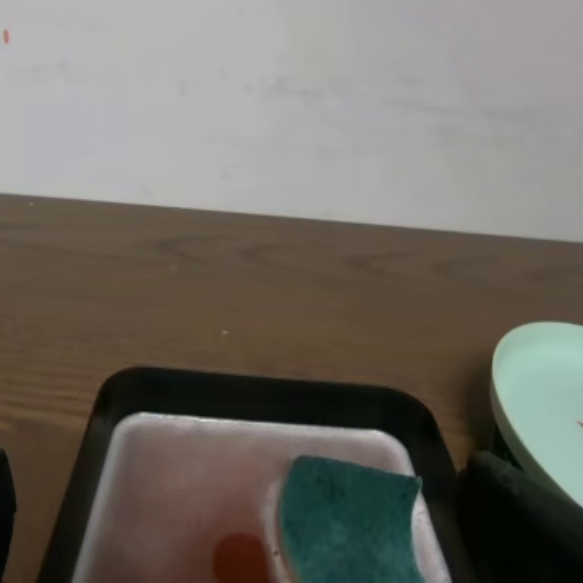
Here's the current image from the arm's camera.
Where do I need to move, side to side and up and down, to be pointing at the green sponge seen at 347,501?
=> right by 5 cm and down by 13 cm
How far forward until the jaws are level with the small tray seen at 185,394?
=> 19 cm
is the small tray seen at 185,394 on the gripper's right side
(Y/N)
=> N
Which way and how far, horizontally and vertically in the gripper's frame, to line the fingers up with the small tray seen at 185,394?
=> left by 3 cm and down by 13 cm
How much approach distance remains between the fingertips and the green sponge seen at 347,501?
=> 11 cm
